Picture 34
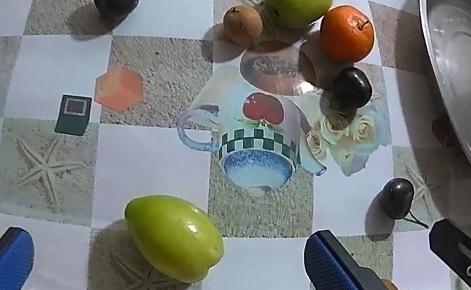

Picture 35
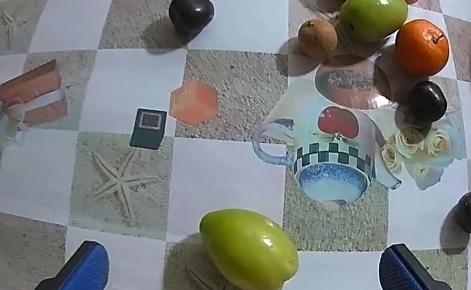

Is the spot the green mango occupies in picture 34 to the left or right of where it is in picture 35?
Left

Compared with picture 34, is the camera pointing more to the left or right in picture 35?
Left

